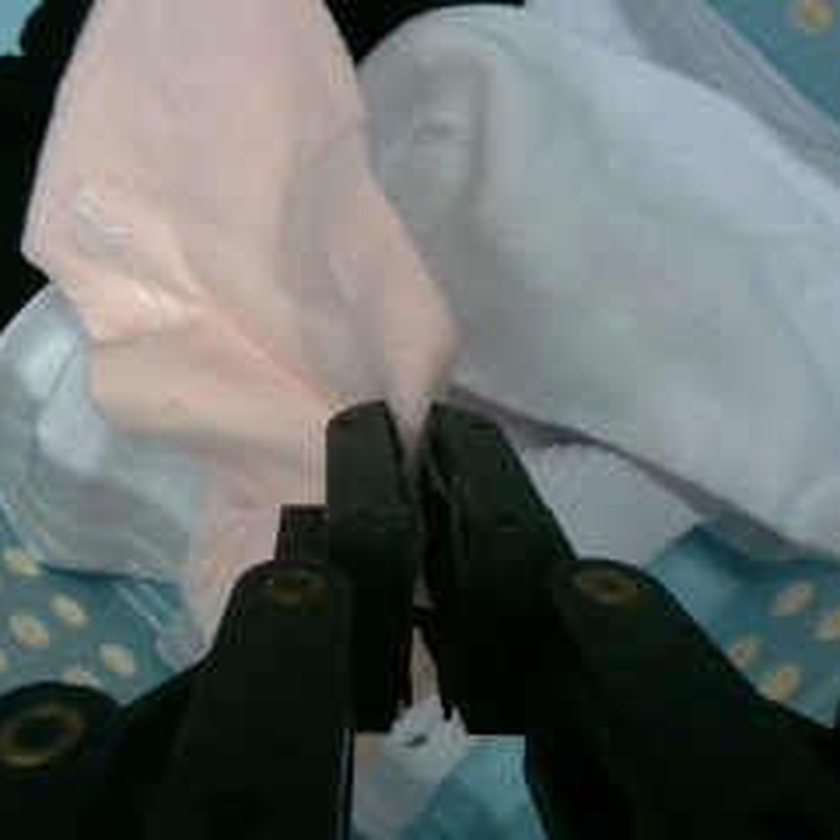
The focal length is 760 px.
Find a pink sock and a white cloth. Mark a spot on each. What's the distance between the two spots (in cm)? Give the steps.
Pink sock: at (215, 236), depth ≈ 14.6 cm
White cloth: at (726, 288), depth ≈ 14.3 cm
Gap across the image ≈ 9.8 cm
Depth gap = 14.6 - 14.3 = 0.3 cm
Distance = sqrt(gap across the image^2 + depth gap^2) = sqrt(9.8^2 + 0.3^2) = 9.8 cm
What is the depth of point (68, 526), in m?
0.168
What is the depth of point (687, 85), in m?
0.154
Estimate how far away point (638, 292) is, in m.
0.145
